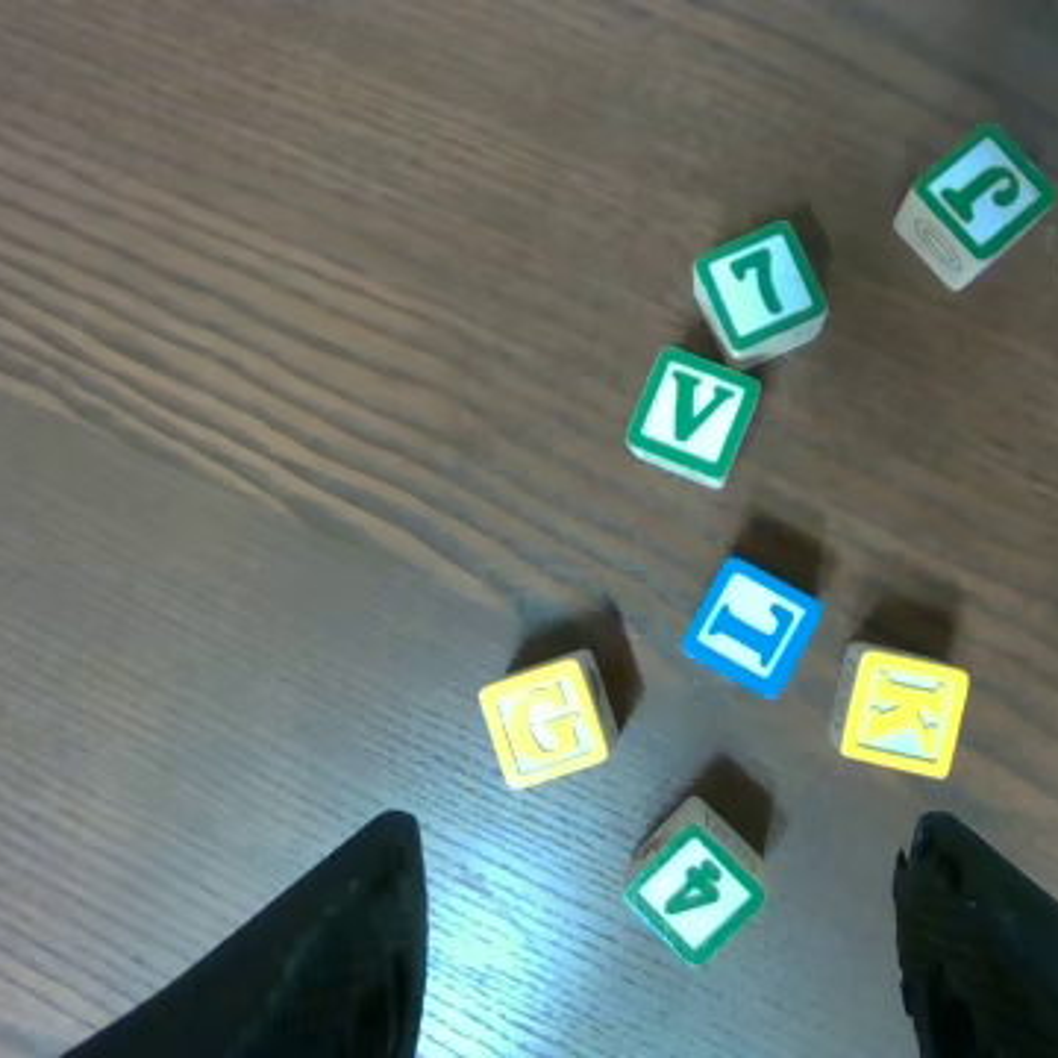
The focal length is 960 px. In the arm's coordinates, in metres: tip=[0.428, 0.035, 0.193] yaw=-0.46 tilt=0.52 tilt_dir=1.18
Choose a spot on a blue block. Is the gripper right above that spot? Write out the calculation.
Blue block: pixel (753, 627)
Going straight down, the gripper lands at: (673, 682)
Offset right in the picture ≈ 0.022 m
Offset up in the picture ≈ 0.019 m
Picture right, in the arm's axes = (cos(yaw), sin(yaw)) = (cos(-0.46), sin(-0.46)) = (0.896, -0.444)
Picture up, in the arm's axes = (-sin(yaw), cos(yaw)) = (0.444, 0.896)
Move = offset right × picture right + offset up × picture up = 0.022 × (0.896, -0.444) + 0.019 × (0.444, 0.896) = (0.028, 0.007) m
Goal = tip + move = (0.428, 0.035) + (0.028, 0.007) = (0.456, 0.042) m
Length of the move = √(0.028² + 0.007²) = 0.029 m
Lined up (within 0.02 m)? 0.029 ≥ 0.02, so no
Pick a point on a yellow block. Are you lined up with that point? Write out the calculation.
Yellow block: pixel (545, 703)
Going straight down, the gripper lands at: (673, 682)
Offset right in the picture ≈ -0.035 m
Offset up in the picture ≈ -0.004 m
Picture right, in the arm's axes = (cos(yaw), sin(yaw)) = (cos(-0.46), sin(-0.46)) = (0.896, -0.444)
Picture up, in the arm's axes = (-sin(yaw), cos(yaw)) = (0.444, 0.896)
Move = offset right × picture right + offset up × picture up = -0.035 × (0.896, -0.444) + (-0.004) × (0.444, 0.896) = (-0.033, 0.012) m
Goal = tip + move = (0.428, 0.035) + (-0.033, 0.012) = (0.395, 0.047) m
Length of the move = √((-0.033)² + 0.012²) = 0.035 m
Lined up (within 0.02 m)? 0.035 ≥ 0.02, so no
